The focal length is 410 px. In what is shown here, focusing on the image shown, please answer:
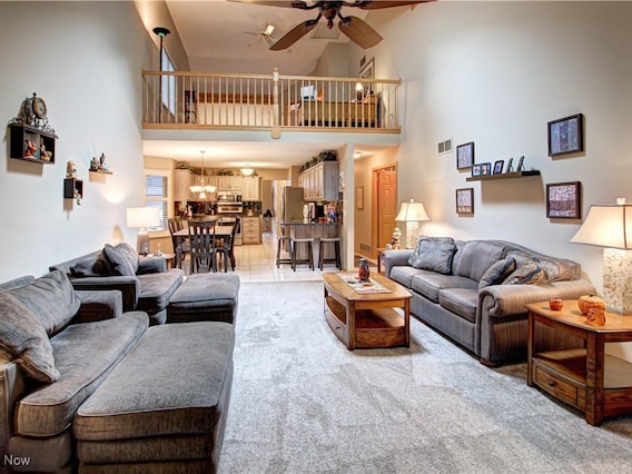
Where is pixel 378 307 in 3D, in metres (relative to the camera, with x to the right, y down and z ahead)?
(0.54, 0.61, 3.51)

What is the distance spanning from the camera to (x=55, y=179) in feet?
12.1

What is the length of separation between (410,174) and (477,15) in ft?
8.65

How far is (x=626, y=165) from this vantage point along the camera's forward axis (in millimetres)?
2940

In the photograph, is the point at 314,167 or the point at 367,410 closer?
the point at 367,410

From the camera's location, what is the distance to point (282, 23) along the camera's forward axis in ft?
29.2

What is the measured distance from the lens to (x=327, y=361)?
10.8 ft

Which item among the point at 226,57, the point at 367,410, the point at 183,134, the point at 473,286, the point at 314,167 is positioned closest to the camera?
the point at 367,410

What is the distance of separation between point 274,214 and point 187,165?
8.72ft

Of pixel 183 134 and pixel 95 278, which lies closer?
pixel 95 278

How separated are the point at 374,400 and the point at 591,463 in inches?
46.1

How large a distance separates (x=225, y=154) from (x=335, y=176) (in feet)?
7.87

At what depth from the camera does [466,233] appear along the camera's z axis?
5142mm

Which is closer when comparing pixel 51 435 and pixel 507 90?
pixel 51 435

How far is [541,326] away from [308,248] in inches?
206

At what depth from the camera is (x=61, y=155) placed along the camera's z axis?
3.83m

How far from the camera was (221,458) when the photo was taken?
2.04 m

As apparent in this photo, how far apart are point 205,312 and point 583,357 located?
9.86ft

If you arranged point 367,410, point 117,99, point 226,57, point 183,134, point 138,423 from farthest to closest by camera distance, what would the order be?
point 226,57 > point 183,134 > point 117,99 > point 367,410 > point 138,423

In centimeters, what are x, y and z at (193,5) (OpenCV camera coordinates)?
(-241, -455, 809)

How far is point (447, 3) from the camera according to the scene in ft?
17.8

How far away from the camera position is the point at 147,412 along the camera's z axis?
5.70 feet

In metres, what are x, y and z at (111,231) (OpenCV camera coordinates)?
(-2.62, -0.06, 5.32)
